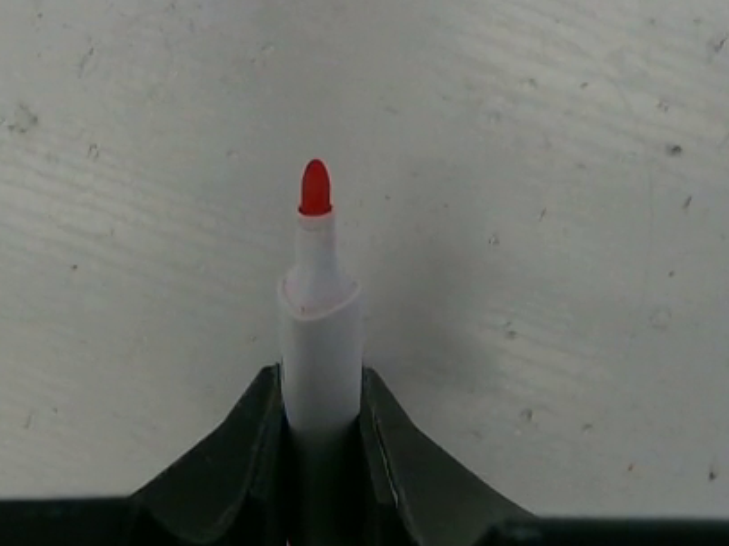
**Question:** How far is the surface at (346, 172) located from the surface at (565, 238)?
Options: 20.2 cm | 9.6 cm | 42.5 cm | 4.6 cm
**Answer:** 4.6 cm

**Question:** What's the z-distance of the surface at (310, 47) from the camera?
Options: 7.4 cm | 13.1 cm
**Answer:** 13.1 cm

**Question:** I need to know if the surface at (382, 287) is closer than 24 cm to the camera.
Options: Yes | No
**Answer:** Yes

**Question:** Quick one: depth of the surface at (326, 224)?
Options: 22.0 cm | 13.6 cm
**Answer:** 13.6 cm

**Question:** If I'm looking through this camera, how far away is the surface at (362, 285)?
Options: 1.5 cm | 3.2 cm | 6.9 cm | 14.7 cm
**Answer:** 14.7 cm

